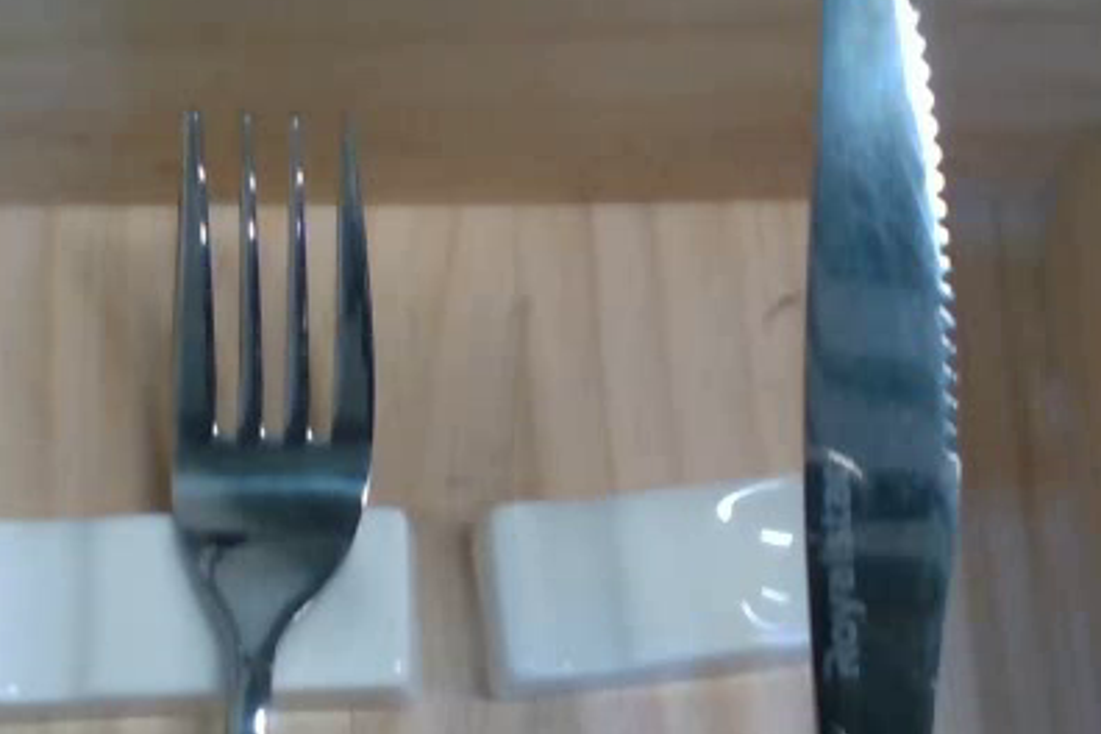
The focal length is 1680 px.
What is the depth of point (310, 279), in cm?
29.0
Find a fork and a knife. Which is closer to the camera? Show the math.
Fork: at (268, 468), depth ≈ 27.5 cm
Knife: at (882, 412), depth ≈ 16.6 cm
Comparison: 16.6 < 27.5
Answer: knife
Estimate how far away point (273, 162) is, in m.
0.288
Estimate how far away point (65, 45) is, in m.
0.255
